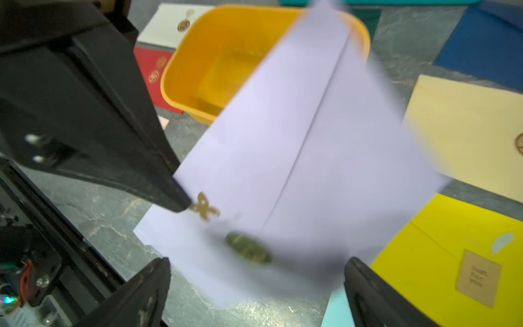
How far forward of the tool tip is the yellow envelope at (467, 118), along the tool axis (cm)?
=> roughly 14.2 centimeters
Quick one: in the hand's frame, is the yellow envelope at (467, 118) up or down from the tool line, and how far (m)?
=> 0.038 meters up
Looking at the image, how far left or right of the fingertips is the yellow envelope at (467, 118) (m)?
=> 0.234 meters to the right
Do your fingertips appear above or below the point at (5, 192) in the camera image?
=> below
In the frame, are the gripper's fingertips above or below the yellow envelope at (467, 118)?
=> below
